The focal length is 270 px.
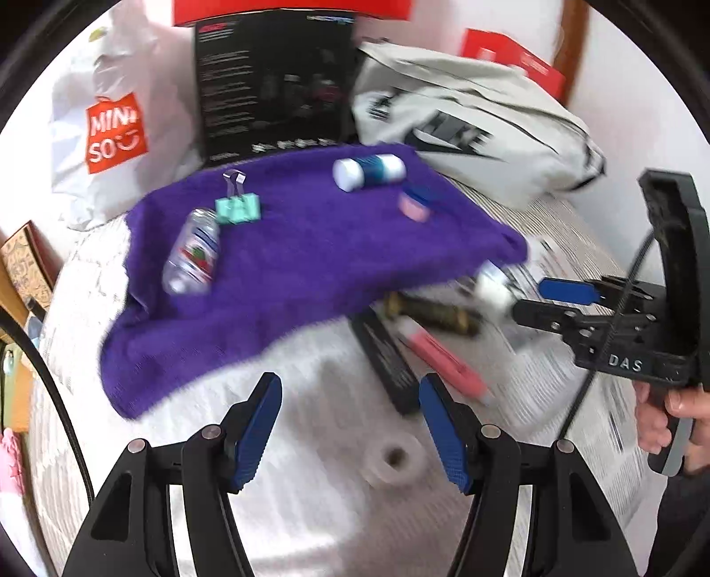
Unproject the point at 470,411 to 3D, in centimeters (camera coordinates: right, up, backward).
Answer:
(4.2, -3.6, -8.3)

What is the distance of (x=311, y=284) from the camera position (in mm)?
167

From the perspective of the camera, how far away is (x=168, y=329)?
0.138 metres

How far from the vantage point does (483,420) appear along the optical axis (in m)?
0.158

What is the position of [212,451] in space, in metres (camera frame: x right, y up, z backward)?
(-0.040, -0.041, -0.063)

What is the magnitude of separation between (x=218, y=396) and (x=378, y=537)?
5.09 inches

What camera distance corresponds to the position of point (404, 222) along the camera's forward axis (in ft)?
0.865

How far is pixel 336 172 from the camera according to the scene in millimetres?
283

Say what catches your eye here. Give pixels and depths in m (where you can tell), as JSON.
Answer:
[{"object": "clear pill bottle", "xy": [193, 253]}, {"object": "pink pen-like tube", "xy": [439, 360], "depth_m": 0.173}, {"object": "tape roll", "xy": [393, 457], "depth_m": 0.141}, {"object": "brass-coloured tube", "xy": [435, 311], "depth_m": 0.197}, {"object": "green binder clip", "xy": [238, 207], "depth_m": 0.236}, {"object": "black bar", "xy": [386, 355], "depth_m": 0.172}]

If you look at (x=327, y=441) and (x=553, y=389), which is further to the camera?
(x=553, y=389)

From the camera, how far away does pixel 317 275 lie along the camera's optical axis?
21.3cm

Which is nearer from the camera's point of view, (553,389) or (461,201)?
(553,389)

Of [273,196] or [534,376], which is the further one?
[273,196]

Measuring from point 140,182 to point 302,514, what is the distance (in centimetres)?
37.1

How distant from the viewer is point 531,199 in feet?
1.026

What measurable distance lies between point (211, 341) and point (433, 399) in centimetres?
12.8

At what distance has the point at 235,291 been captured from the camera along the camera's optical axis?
196mm

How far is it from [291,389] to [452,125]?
0.359 meters
